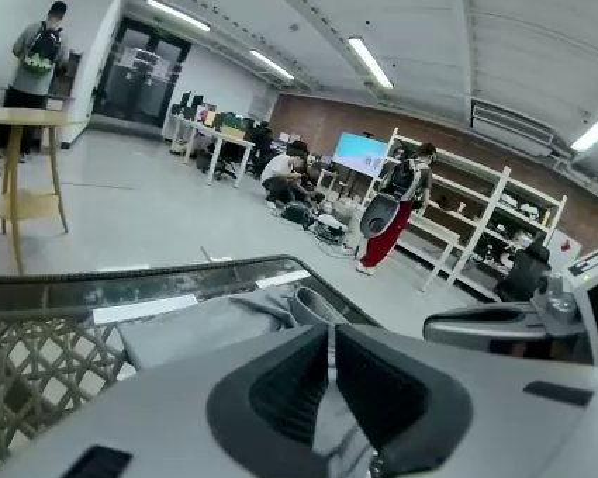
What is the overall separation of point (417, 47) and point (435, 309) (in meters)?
3.348

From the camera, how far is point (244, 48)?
147.28 inches

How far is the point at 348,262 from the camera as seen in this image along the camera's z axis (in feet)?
7.612

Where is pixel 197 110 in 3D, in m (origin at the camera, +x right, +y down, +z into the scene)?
(-1.856, -2.241, 3.270)

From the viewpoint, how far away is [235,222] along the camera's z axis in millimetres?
2187

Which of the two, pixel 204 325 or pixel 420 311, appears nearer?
pixel 204 325

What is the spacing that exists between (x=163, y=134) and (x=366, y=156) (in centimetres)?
479.9

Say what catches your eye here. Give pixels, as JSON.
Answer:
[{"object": "round wooden stand", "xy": [13, 123]}]

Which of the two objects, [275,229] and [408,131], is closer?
[275,229]

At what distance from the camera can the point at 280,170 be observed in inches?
115.53

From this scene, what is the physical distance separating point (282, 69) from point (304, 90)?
4.070 ft

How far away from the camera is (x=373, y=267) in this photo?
227.3 centimetres

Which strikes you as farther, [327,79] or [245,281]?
[327,79]

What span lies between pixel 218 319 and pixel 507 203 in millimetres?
3777

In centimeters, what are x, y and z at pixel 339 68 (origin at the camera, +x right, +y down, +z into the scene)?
(75.9, -352.2, 354.7)

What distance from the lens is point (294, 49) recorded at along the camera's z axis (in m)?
3.454

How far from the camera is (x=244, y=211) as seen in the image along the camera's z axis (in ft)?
8.414

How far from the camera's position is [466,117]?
2.676m
